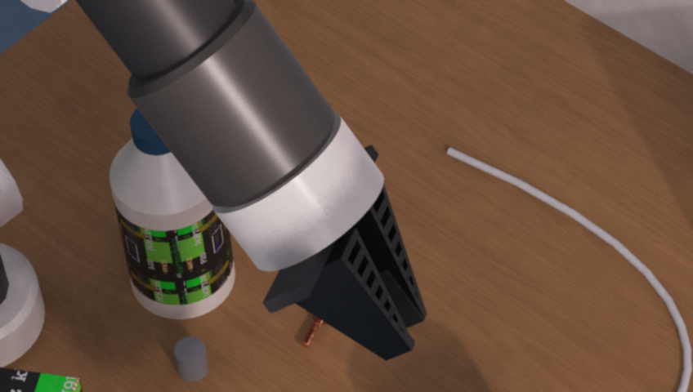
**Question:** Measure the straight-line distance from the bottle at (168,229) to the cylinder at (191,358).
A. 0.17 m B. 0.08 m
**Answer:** B. 0.08 m

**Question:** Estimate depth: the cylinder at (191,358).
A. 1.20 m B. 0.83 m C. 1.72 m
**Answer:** A. 1.20 m

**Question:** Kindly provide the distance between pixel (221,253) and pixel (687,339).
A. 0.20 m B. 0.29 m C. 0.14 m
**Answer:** B. 0.29 m

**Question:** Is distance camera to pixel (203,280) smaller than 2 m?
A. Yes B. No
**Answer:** A. Yes

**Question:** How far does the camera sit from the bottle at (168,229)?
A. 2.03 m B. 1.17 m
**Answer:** B. 1.17 m

